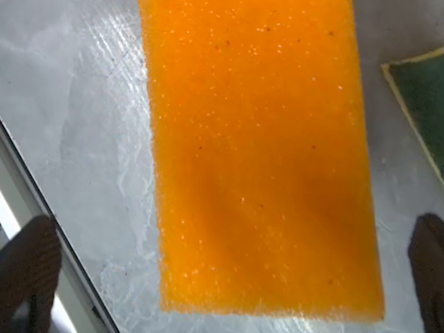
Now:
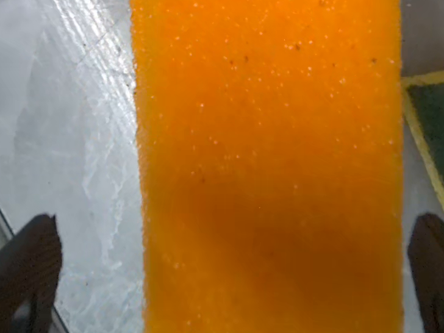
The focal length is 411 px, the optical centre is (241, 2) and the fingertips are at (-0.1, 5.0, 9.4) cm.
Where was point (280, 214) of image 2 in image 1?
[265, 171]
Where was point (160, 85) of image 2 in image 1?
[161, 71]
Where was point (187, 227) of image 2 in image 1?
[190, 189]
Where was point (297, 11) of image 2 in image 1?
out of view
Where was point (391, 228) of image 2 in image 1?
[360, 175]
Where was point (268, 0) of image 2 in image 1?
out of view
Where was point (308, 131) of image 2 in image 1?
[282, 98]
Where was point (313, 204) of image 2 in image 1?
[292, 161]
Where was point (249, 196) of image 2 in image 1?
[238, 158]
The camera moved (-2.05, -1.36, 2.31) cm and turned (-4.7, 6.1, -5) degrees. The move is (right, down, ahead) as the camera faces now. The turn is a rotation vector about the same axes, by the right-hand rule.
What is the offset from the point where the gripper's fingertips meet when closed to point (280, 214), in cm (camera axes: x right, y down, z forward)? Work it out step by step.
In image 1: (265, 171)
Lens distortion: small
With the camera's turn undone = (265, 171) rotated by (4.7, -6.1, 5) degrees = (208, 133)
Parallax in y = 133 − 214 = -81 px
Pixels from centre = 133 − 2 = 131 px
Depth = (focal length × move down − pixels from centre × move ahead) / parallax = (411 × (-1.36) − 131 × 2.31) / (-81) = (-558.96 − 302.61) / (-81) = -861.57 / (-81) = 10.6 cm
Right of the camera ≈ 1.0 cm
Down from the camera ≈ 5.1 cm
From the fingertips = (right, down, depth) − fingertips = (1.0, 5.1, 10.6) − (-0.1, 5.0, 9.4) = (1.1, 0.1, 1.2) cm
Between the fingers? maybe
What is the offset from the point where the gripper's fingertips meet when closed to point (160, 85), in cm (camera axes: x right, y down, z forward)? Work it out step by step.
In image 1: (161, 71)
Lens distortion: small
With the camera's turn undone = (161, 71) rotated by (4.7, -6.1, 5) degrees = (111, 29)
Parallax in y = 29 − 85 = -56 px
Pixels from centre = 29 − 2 = 27 px
Depth = (focal length × move down − pixels from centre × move ahead) / parallax = (411 × (-1.36) − 27 × 2.31) / (-56) = (-558.96 − 62.37) / (-56) = -621.33 / (-56) = 11.1 cm
Right of the camera = (x − centre x) × depth / focal length = (160 − 241) × 11.1 / 411 = -2.2 cm
Down from the camera = (y − centre y) × depth / focal length = (85 − 2) × 11.1 / 411 = 2.2 cm
From the fingertips = (right, down, depth) − fingertips = (-2.2, 2.2, 11.1) − (-0.1, 5.0, 9.4) = (-2.1, -2.8, 1.7) cm
Between the fingers? no
